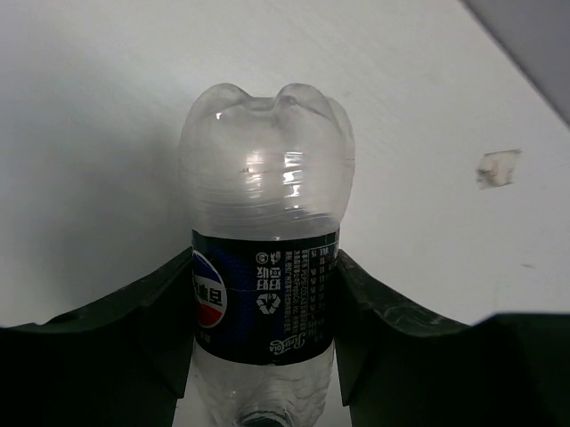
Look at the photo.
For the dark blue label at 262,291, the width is 4.5 cm.
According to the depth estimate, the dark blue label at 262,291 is 10.8 cm from the camera.
